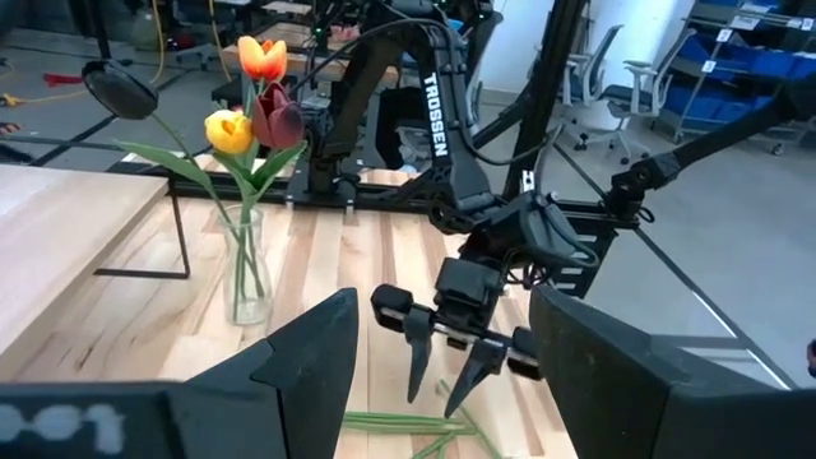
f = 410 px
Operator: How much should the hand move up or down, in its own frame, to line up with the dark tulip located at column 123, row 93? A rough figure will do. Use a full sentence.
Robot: Aligning the fingers with the dark tulip located at column 123, row 93, as seen in the wrist camera, takes a vertical move of 5 cm up.
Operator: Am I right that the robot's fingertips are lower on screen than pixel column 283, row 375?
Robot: No.
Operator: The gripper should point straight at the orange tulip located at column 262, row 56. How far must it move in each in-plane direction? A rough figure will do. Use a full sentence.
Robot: To aim the arm at the orange tulip located at column 262, row 56, jog it 16 cm left and 8 cm up.
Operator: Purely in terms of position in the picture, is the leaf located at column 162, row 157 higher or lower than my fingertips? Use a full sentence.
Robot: The leaf located at column 162, row 157 is higher in the picture.
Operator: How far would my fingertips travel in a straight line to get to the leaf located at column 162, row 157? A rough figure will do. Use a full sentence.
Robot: The leaf located at column 162, row 157 lies roughly 33 cm from the fingertips.
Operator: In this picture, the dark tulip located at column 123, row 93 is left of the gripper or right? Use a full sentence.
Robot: From the hand's current position, the dark tulip located at column 123, row 93 is to the left.
